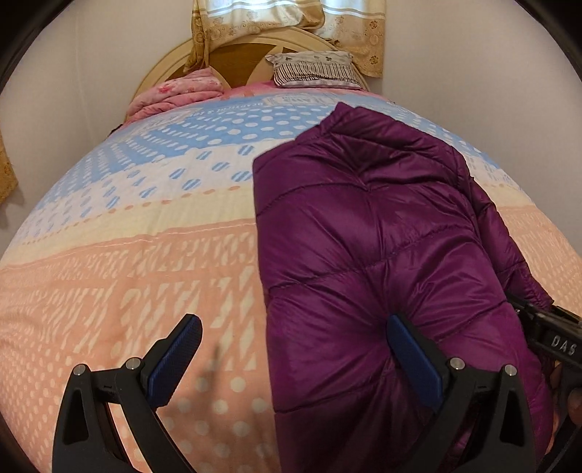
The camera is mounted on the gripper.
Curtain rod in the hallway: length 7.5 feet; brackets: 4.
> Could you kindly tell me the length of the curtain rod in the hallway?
7.5 feet
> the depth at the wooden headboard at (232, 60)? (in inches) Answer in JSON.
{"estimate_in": 39}
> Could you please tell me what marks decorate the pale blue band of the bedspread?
Small blue dashes
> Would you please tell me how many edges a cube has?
A cube has twelve edges.
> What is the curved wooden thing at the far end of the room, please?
A headboard
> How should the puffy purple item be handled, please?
Grip it gently by a fold of fabric and lift slowly so it doesn't snag or tear.
